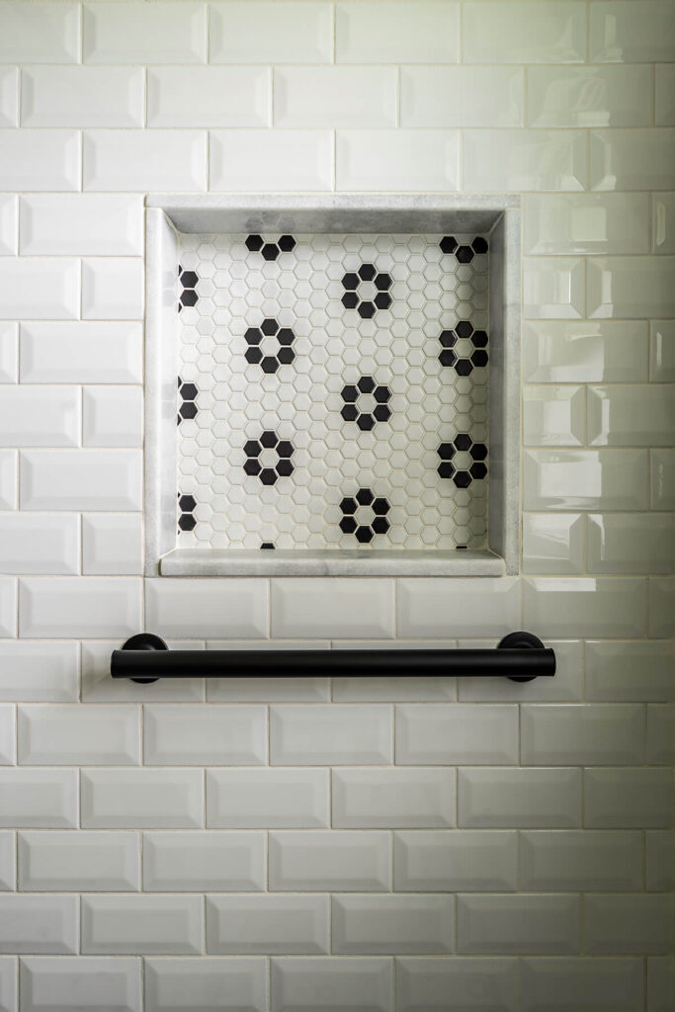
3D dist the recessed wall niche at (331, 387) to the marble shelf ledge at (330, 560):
232 millimetres
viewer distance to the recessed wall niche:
1105 millimetres
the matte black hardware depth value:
984 millimetres
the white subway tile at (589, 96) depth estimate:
1015 millimetres
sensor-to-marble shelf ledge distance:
1029 millimetres
